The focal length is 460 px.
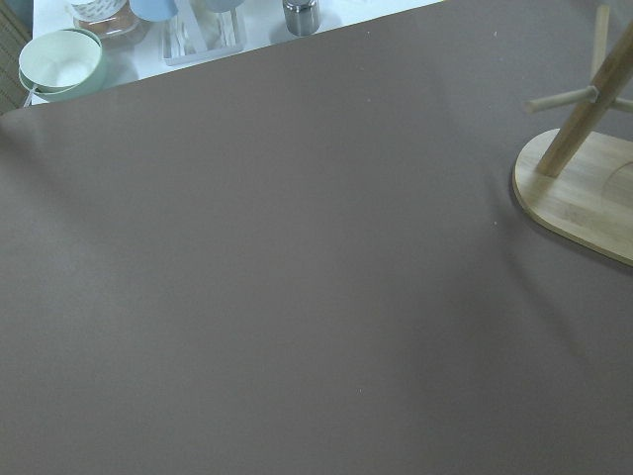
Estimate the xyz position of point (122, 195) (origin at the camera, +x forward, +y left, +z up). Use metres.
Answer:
(0.546, 0.231, 0.053)

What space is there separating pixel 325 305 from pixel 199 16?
1.831 ft

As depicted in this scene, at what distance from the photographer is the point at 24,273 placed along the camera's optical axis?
51.7 centimetres

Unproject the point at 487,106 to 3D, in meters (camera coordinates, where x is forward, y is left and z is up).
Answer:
(0.546, -0.202, 0.159)

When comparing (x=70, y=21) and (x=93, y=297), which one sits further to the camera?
(x=70, y=21)

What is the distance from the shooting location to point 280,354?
455 millimetres

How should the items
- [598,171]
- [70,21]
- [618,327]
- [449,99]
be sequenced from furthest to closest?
[70,21] > [449,99] > [598,171] > [618,327]

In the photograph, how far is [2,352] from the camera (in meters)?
0.48

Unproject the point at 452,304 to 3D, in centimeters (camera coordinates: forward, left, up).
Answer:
(45.8, -13.5, -6.4)

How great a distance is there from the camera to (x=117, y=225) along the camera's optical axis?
531mm

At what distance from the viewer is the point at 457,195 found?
19.85 inches

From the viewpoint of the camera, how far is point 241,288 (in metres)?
0.49

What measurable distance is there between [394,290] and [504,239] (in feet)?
0.42

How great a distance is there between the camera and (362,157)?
21.03 inches

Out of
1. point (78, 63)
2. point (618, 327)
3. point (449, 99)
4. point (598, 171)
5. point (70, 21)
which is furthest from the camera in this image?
point (70, 21)

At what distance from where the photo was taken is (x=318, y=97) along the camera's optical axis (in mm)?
574

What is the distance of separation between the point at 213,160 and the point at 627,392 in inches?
19.18

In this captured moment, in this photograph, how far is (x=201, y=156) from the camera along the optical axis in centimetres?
55.6

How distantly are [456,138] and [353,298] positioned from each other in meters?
0.23

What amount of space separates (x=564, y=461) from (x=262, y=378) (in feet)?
0.91

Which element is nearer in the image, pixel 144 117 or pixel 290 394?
pixel 290 394

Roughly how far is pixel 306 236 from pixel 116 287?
8.41 inches
